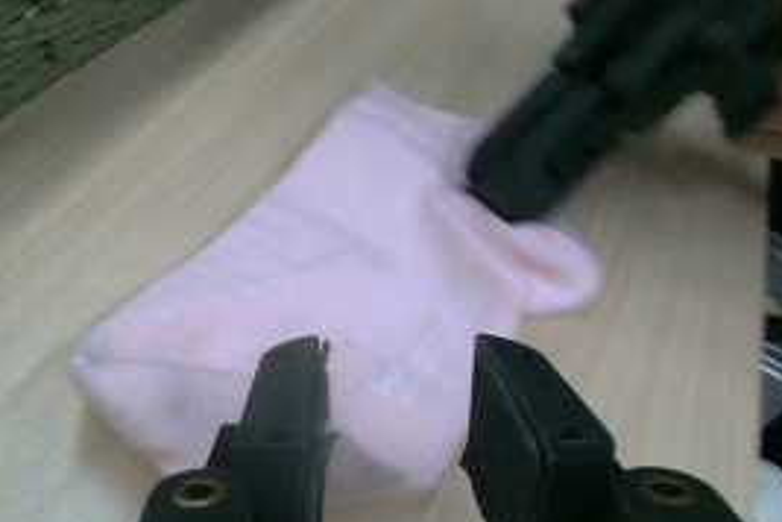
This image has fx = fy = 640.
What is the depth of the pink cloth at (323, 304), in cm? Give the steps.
Physical size ≈ 8.2 cm
Opposite edges: (244, 214), (453, 452)
Size in the image = sqrt((453 - 244)^2 + (452 - 214)^2) = 317 px
Distance = focal length * physical size / size in the image = 640 * 8.2 / 317 = 16.6 cm
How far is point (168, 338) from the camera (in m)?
0.14
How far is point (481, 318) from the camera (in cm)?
17.5
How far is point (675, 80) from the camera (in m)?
0.17
